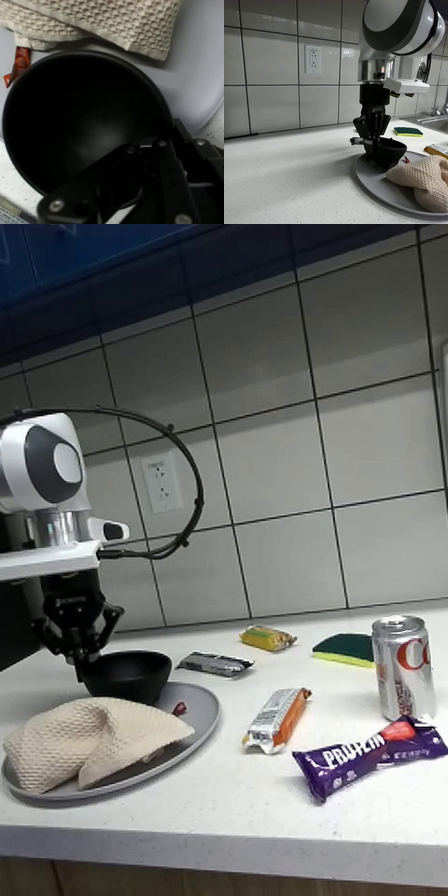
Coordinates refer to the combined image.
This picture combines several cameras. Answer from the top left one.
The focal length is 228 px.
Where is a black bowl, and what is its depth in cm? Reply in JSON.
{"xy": [75, 112], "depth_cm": 18.8}
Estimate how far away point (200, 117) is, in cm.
22.3
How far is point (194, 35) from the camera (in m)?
0.209
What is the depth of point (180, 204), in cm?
7.6
